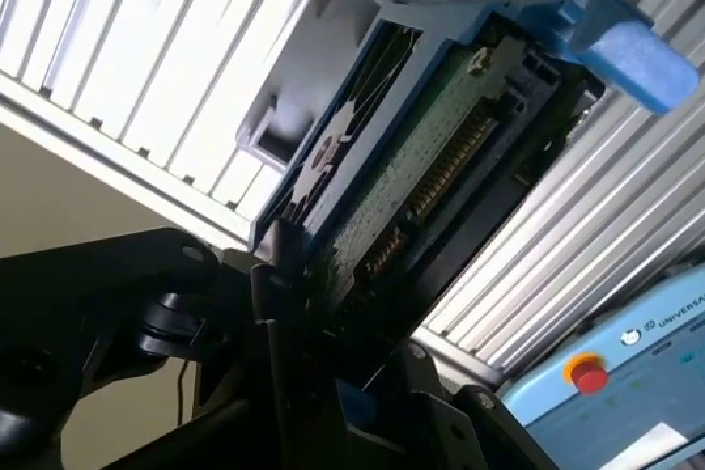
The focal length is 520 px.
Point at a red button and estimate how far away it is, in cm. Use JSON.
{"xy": [587, 373], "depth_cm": 45.9}
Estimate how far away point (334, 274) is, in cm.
12.2
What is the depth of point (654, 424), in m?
0.528
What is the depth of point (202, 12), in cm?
35.7
